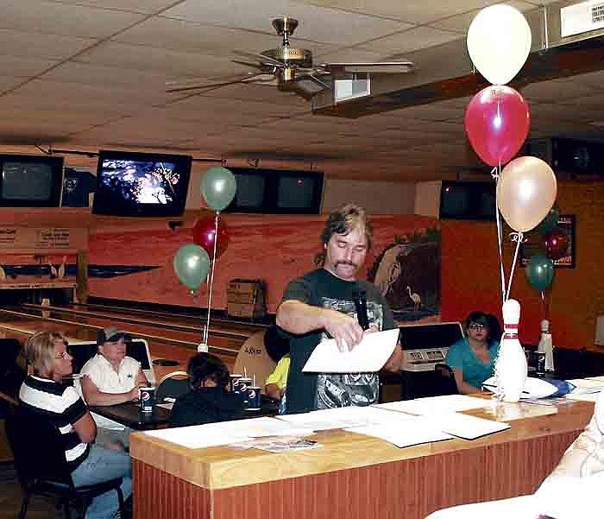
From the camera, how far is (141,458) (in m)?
2.11

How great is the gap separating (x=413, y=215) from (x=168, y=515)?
8.47m

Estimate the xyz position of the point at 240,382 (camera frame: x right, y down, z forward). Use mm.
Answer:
(-325, 650, 4668)

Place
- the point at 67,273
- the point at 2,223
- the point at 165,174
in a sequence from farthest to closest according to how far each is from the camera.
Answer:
the point at 67,273, the point at 2,223, the point at 165,174

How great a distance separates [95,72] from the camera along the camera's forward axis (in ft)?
12.6

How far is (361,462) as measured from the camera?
2.06m

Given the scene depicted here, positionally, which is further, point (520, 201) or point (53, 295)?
point (53, 295)

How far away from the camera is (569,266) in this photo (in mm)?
8211

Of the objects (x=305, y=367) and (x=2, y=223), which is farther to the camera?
(x=2, y=223)

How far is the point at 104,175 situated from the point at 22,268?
11468 millimetres

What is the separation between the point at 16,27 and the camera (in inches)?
121

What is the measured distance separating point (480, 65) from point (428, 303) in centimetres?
862

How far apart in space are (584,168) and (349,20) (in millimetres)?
3605

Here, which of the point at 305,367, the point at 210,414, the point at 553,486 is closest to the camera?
the point at 553,486

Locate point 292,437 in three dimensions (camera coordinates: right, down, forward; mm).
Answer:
(-23, 421, 2096)

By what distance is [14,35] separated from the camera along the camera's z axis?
3199mm

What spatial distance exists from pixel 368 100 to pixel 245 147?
289cm

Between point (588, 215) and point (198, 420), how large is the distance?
5400 millimetres

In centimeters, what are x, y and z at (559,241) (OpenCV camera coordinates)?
(215, -15, 738)

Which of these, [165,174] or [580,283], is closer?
[165,174]

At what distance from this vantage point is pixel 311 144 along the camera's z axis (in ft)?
21.2

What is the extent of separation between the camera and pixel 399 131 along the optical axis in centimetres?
575

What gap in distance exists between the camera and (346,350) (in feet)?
7.29
